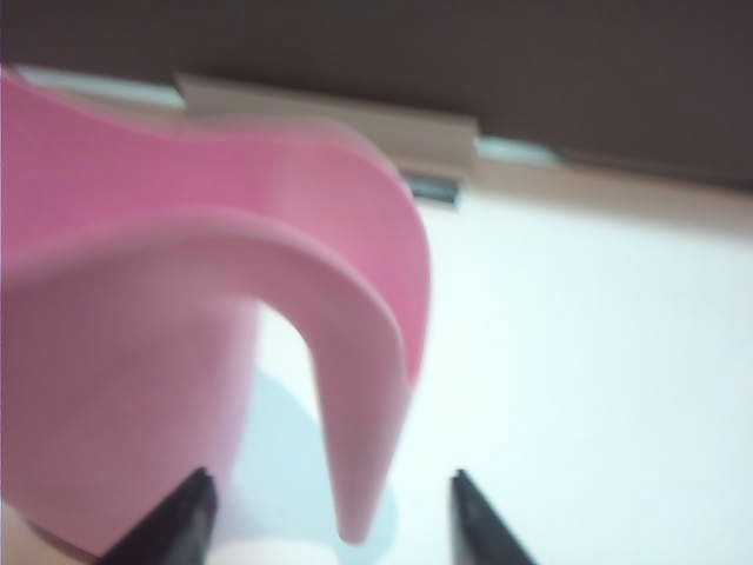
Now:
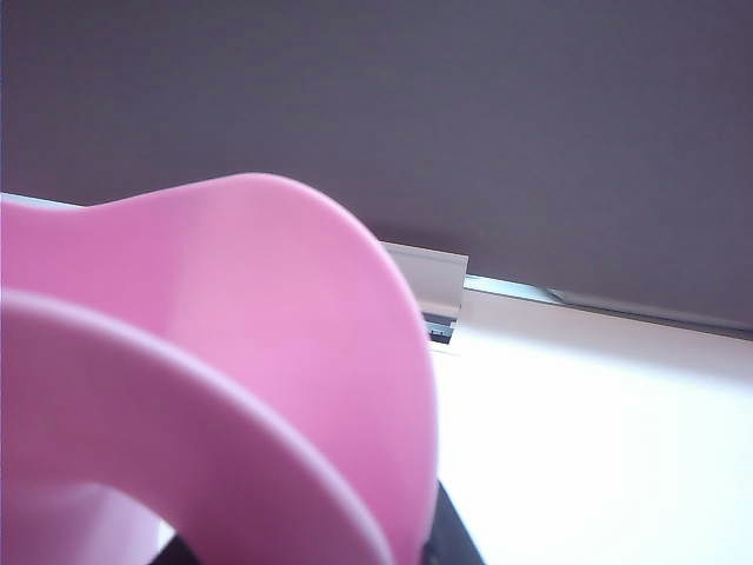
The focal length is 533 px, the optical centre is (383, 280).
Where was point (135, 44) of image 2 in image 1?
out of view
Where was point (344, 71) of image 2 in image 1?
out of view
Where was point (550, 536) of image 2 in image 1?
[520, 361]
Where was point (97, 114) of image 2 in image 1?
out of view
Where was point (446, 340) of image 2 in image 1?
[451, 200]
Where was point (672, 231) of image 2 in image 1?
[678, 87]
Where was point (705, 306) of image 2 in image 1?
[704, 162]
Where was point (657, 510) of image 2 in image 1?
[614, 342]
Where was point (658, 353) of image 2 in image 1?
[650, 209]
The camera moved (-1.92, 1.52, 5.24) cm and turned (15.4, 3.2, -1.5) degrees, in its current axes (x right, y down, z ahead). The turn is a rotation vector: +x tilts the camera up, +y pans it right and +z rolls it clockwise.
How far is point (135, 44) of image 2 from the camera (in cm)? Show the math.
Match in image 1: out of view, so can't triangulate
Depth by eye ≈ 59.2 cm
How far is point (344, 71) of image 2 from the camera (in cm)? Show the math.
Match in image 1: out of view, so can't triangulate
Depth by eye ≈ 55.1 cm
